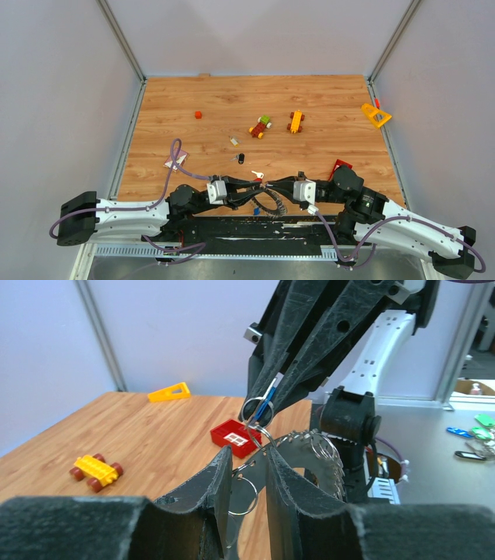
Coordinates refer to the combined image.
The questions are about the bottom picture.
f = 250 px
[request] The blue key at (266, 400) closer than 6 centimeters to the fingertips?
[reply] yes
